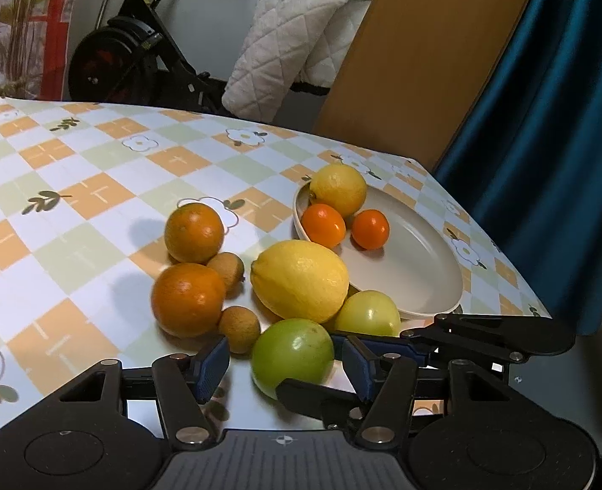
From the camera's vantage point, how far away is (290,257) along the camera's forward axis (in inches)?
7.71

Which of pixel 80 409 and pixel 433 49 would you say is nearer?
pixel 80 409

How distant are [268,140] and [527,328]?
401mm

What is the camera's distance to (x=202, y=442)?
53 mm

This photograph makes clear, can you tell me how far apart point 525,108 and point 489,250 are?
35.9cm

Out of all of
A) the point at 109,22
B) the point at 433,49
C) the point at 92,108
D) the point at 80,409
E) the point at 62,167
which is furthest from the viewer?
the point at 109,22

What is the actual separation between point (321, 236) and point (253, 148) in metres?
0.197

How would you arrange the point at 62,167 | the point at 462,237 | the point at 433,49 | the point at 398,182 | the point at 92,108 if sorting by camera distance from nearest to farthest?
the point at 62,167 < the point at 92,108 < the point at 462,237 < the point at 398,182 < the point at 433,49

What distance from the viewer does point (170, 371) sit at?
0.088 meters

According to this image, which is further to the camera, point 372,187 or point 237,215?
point 372,187

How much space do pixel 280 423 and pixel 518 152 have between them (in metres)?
0.682

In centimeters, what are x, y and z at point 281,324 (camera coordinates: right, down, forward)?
(-1.0, 4.2, 16.2)

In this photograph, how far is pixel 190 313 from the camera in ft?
0.515

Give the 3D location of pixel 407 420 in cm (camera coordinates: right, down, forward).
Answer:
(2.5, 4.0, 6.2)

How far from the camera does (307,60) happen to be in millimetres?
759

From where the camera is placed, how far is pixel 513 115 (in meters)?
0.549

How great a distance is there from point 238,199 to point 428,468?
0.287m

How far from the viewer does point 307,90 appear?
83.5cm

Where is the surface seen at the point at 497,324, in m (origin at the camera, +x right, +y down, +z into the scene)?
(0.114, 0.043, 0.153)

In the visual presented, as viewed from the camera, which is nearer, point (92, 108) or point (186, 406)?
point (186, 406)

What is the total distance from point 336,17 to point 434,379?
884 millimetres

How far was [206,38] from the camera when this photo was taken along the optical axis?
108.9cm

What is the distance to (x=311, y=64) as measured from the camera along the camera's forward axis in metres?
0.763
